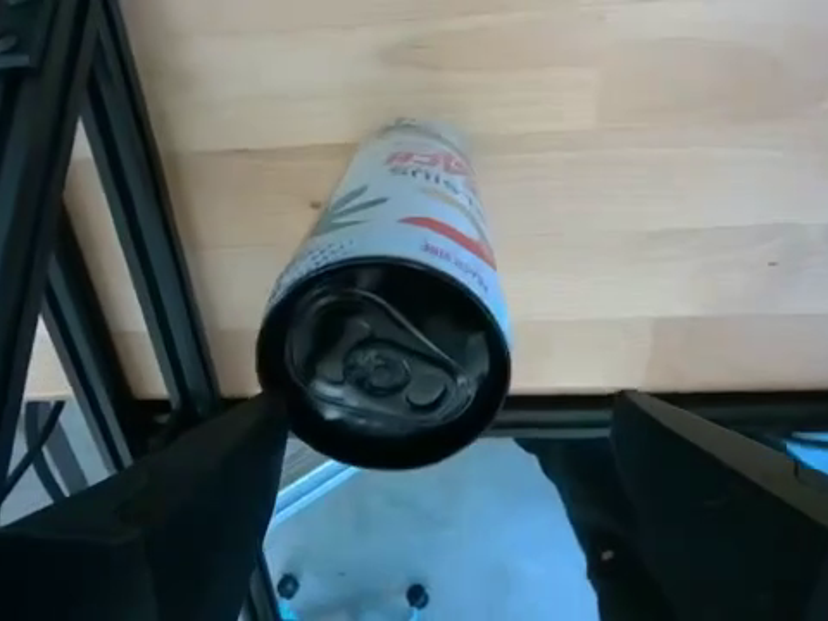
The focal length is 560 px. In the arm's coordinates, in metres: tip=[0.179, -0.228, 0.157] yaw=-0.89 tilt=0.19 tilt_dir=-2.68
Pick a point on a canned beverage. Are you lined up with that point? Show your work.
Canned beverage: at (383, 333)
Where the gripper would land: (440, 373)
Offset right in the image ~ -0.012 m
Offset up in the image ~ 0.009 m
Image right, in the arm's axes = (cos(yaw), sin(yaw)) = (cos(-0.89), sin(-0.89)) = (0.629, -0.777)
Image up, in the arm's axes = (-sin(yaw), cos(yaw)) = (0.777, 0.629)
Move = offset right * image right + offset up * image up = -0.012 * (0.629, -0.777) + 0.009 * (0.777, 0.629) = (-0.001, 0.015) m
Goal = tip + move = (0.179, -0.228) + (-0.001, 0.015) = (0.178, -0.213) m
Distance to move = sqrt((-0.001)**2 + 0.015**2) = 0.015 m
Lined up (within 0.02 m)? 0.015 < 0.02, so yes
